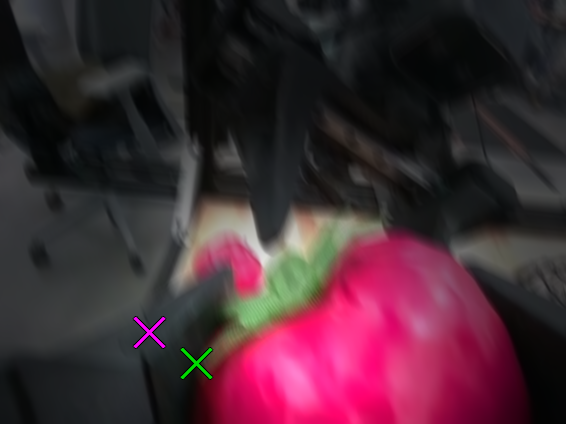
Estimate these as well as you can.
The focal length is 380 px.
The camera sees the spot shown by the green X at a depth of 85 mm.
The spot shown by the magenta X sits 68 mm from the camera.
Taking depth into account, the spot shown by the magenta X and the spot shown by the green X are 22 mm apart.
